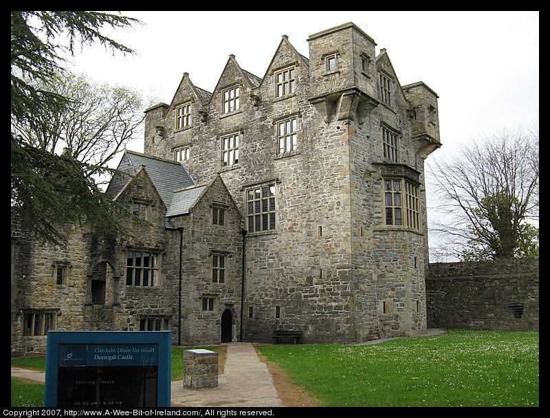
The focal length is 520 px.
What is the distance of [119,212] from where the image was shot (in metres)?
14.6

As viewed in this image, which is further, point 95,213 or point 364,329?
point 364,329

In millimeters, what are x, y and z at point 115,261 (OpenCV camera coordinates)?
(-7028, 2323, 23062)

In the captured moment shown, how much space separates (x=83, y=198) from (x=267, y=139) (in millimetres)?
15736

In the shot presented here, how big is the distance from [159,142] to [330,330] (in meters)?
17.2

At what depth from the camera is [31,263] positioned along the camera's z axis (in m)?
20.2

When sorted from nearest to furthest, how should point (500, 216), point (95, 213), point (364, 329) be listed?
point (95, 213)
point (364, 329)
point (500, 216)

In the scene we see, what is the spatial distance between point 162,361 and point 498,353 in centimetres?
1157

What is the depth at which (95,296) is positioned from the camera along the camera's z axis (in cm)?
2497

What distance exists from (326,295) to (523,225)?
699 inches

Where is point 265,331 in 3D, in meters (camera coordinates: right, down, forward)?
(-0.47, 6.23, 26.52)

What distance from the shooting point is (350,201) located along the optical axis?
24.5m

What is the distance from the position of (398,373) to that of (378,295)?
1210 centimetres

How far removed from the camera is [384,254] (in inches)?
1011

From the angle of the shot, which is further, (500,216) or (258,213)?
(500,216)

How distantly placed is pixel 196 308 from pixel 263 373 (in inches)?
413

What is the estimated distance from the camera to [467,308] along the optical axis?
28562 millimetres

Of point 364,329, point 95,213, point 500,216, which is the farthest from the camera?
point 500,216

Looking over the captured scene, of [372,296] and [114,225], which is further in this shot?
[372,296]

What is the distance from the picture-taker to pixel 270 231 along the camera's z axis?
2720 centimetres

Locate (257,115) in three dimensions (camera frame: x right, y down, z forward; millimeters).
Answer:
(-967, -5177, 28812)

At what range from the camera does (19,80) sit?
11867 mm

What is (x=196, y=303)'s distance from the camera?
25.0 metres
